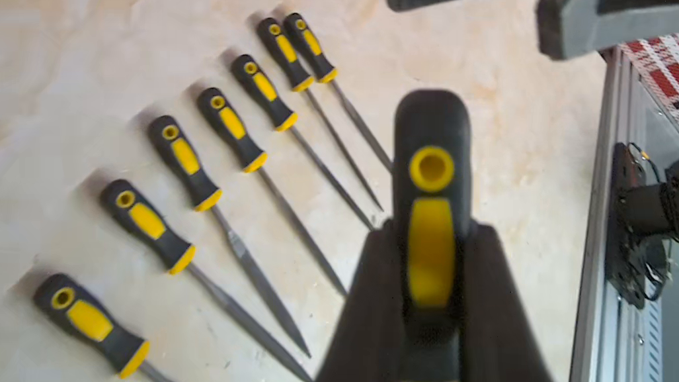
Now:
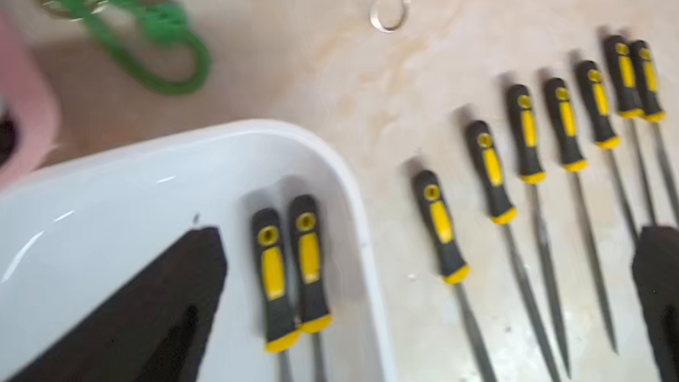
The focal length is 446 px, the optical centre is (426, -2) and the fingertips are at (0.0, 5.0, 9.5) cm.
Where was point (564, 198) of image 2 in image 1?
[256, 198]
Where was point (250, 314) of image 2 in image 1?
out of view
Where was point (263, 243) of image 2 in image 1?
out of view
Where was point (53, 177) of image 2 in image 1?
out of view
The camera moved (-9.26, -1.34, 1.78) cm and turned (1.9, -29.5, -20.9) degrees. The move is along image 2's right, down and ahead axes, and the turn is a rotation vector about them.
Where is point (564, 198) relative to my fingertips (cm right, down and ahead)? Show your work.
Match in image 1: (256, 198)
Lens distortion: small
With the camera's turn undone = (256, 198) rotated by (-1.9, 29.5, 20.9) degrees = (431, 169)
Shift in x = 431 − 564 = -133 px
Pixels from centre = 431 − 426 = 5 px
Depth = (focal length × move right − pixels from centre × move ahead) ÷ shift = (446 × (-9.26) − 5 × 1.78) ÷ (-133) = (-4129.96 − 8.9) ÷ (-133) = -4138.86 ÷ (-133) = 31.1 cm
Right of the camera ≈ 9.6 cm
Down from the camera ≈ 13.1 cm
Offset = (right, down, depth) − fingertips = (9.6, 13.1, 31.1) − (0.0, 5.0, 9.5) = (9.6, 8.1, 21.6) cm
If I closed now, would that point be between the fingertips? no
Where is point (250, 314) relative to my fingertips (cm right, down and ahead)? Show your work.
Match in image 1: out of view, so can't triangulate
Estimated depth ≈ 22.8 cm
Right of the camera ≈ -9.1 cm
Down from the camera ≈ 15.1 cm
Offset = (right, down, depth) − fingertips = (-9.1, 15.1, 22.8) − (0.0, 5.0, 9.5) = (-9.1, 10.1, 13.3) cm
If I closed now, would that point be between the fingertips? no
